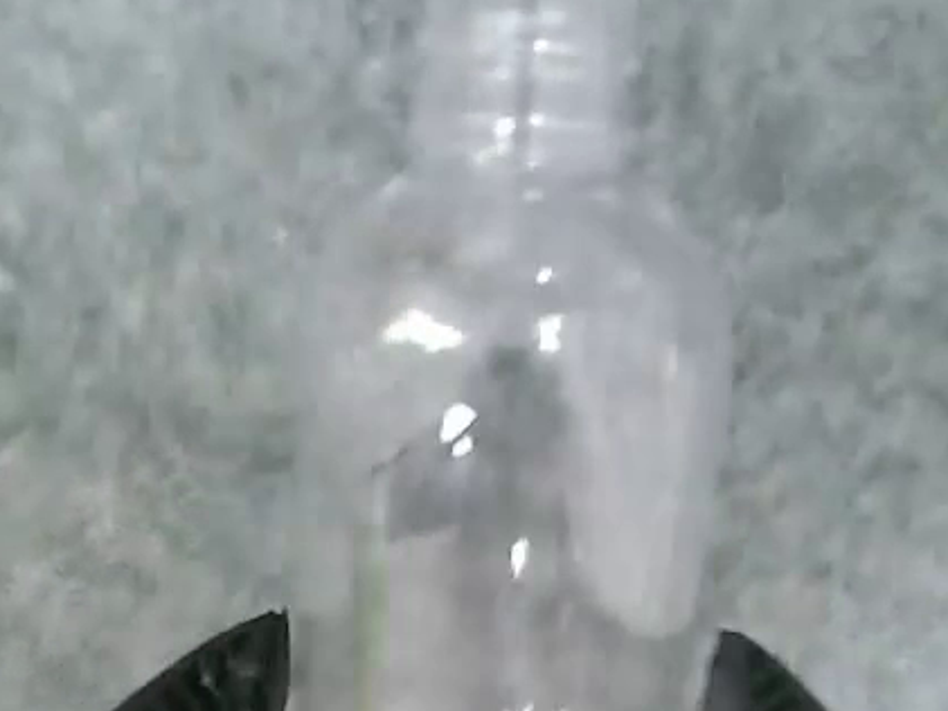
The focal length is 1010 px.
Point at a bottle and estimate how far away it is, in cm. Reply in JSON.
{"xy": [516, 336], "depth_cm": 11.2}
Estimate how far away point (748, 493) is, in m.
0.13
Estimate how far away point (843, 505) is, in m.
0.13
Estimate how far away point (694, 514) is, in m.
0.12
